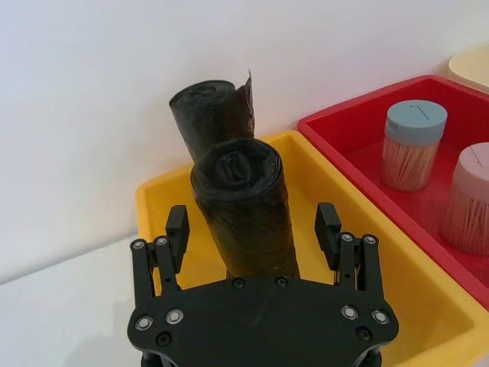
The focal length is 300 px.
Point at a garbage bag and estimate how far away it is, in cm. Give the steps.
Position in the image: (212, 112)
Edges: (179, 128), (251, 99)
Apparent span = √((251 - 179)² + (128 - 99)²) = 78 px
True span ≈ 5.7 cm
Distance = focal length × true span / apparent span = 300 × 5.7 / 78 = 21.9 cm
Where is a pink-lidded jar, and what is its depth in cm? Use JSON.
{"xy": [466, 222], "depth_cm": 23.6}
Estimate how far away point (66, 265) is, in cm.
31.3
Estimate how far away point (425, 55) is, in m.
0.37
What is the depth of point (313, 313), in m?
0.10
